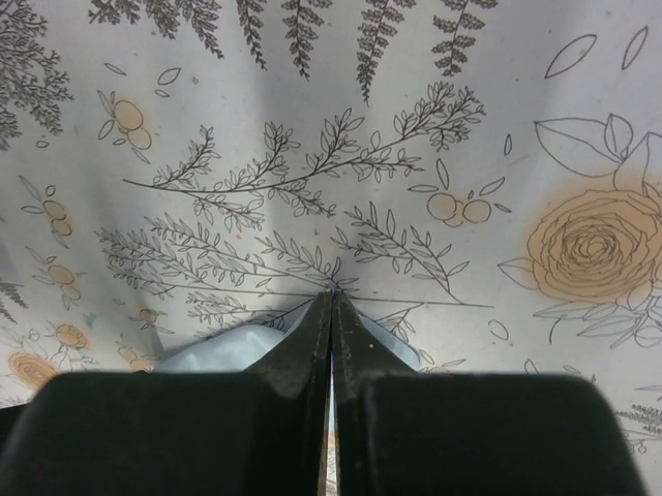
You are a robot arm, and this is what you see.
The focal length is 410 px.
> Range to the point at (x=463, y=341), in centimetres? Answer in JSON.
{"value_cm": 15.3}
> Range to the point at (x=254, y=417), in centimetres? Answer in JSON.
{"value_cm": 3.2}
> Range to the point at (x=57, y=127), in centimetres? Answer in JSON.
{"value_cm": 13.9}
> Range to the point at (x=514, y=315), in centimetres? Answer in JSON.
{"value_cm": 14.2}
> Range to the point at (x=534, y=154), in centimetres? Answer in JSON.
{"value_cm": 11.1}
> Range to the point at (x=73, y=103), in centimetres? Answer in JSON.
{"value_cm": 13.3}
